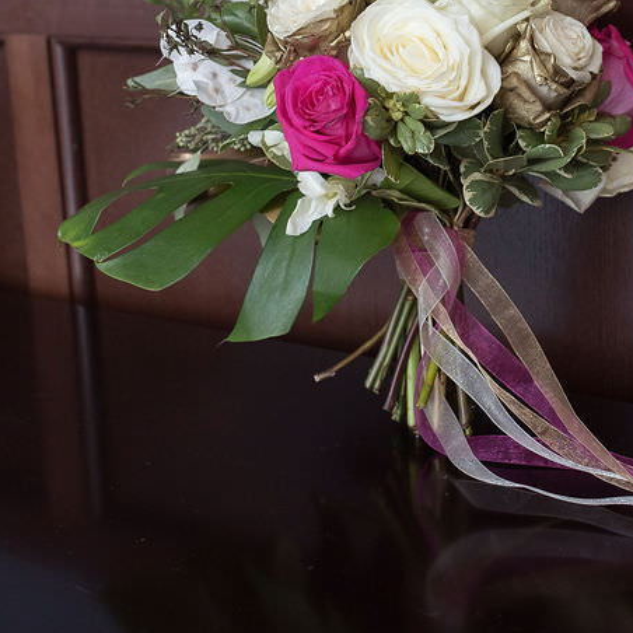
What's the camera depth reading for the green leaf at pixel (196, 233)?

1023 mm

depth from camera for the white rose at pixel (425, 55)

951 mm

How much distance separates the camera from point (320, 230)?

1015 mm

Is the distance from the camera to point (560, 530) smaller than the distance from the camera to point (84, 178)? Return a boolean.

true

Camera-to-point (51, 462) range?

1113 mm

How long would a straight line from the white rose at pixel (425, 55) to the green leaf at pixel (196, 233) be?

167 mm

